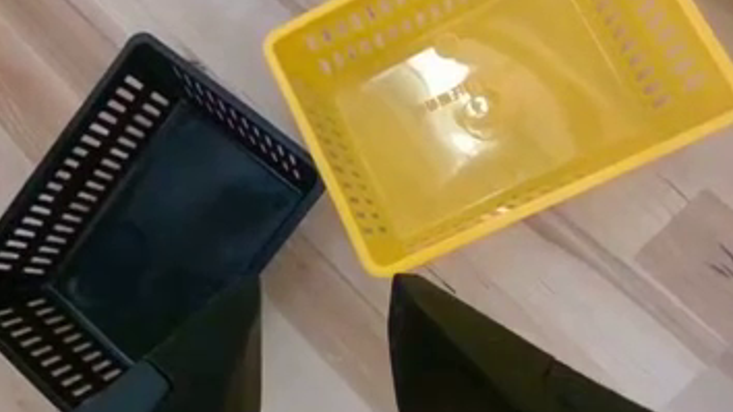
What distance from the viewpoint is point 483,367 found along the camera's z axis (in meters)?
0.075

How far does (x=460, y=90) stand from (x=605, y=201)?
0.270 feet

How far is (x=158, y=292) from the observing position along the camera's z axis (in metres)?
0.334

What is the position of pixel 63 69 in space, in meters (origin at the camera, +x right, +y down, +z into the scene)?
(-0.168, -0.076, 0.351)

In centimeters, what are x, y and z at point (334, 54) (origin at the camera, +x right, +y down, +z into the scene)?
(-1.6, -7.0, 31.2)

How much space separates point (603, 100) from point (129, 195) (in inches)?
9.26

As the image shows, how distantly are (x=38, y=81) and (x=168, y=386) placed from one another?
34.0cm

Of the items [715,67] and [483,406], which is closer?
[483,406]

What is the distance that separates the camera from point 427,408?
89 millimetres

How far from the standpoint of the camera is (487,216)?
0.970ft

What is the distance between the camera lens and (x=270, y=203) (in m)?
0.332

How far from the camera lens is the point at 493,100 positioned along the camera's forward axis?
0.328 metres

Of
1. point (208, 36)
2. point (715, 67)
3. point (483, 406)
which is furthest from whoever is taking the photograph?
point (208, 36)

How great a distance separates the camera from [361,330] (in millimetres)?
325

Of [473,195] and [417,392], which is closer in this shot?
[417,392]

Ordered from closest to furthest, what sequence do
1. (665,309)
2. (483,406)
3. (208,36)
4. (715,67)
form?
(483,406) → (715,67) → (665,309) → (208,36)

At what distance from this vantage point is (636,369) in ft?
1.029

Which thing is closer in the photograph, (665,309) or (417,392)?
(417,392)

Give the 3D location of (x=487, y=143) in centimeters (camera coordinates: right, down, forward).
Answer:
(5.5, -2.9, 32.7)

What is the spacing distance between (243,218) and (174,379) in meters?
0.269

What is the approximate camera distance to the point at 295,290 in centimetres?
32.9

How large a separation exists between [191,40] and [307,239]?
0.402ft

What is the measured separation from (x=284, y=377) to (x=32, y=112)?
7.86 inches
